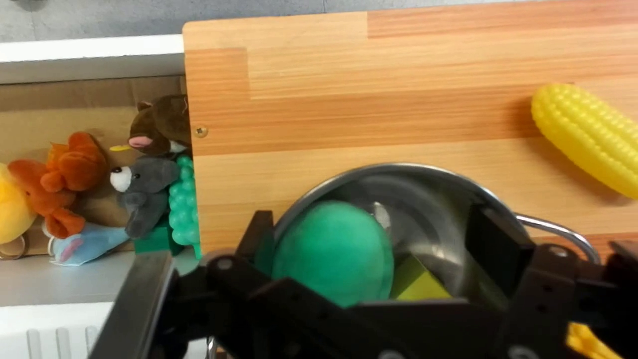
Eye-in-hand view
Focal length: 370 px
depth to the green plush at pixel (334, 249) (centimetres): 18.1
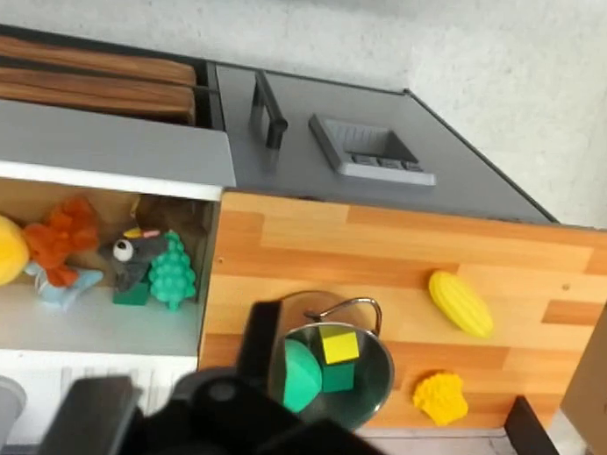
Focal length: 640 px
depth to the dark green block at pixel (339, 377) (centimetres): 62.0
